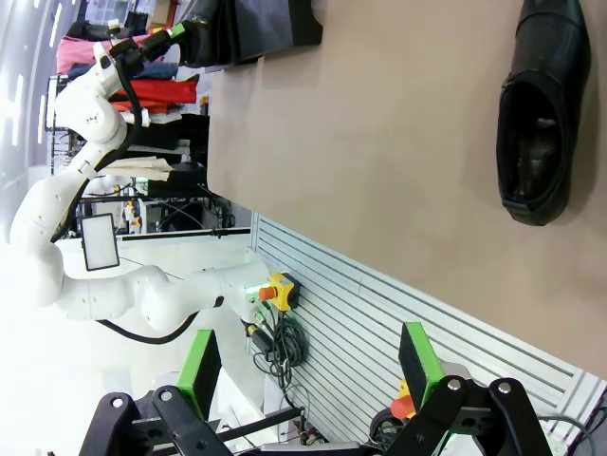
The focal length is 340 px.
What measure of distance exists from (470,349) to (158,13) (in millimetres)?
5804

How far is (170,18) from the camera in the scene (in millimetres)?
4435

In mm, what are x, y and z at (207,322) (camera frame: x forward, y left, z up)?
(1197, 348, -321)

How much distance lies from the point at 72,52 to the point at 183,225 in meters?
2.445

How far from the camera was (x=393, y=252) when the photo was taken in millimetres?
484

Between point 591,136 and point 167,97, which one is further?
point 167,97

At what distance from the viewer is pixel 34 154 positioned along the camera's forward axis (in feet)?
15.348

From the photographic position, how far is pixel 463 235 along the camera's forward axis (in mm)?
388

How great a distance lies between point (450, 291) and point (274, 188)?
44.5 cm

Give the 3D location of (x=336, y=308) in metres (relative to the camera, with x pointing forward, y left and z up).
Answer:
(0.811, -0.080, -0.177)

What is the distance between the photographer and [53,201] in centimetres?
59.5

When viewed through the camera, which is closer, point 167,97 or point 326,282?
point 326,282

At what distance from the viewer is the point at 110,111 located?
2.111 feet

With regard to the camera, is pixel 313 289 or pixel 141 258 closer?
pixel 313 289

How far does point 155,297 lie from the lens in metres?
0.828

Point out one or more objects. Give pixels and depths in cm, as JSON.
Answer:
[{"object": "white slatted panel", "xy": [398, 313], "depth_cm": 65.1}]

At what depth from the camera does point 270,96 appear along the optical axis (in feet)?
2.375

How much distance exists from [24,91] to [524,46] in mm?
6114
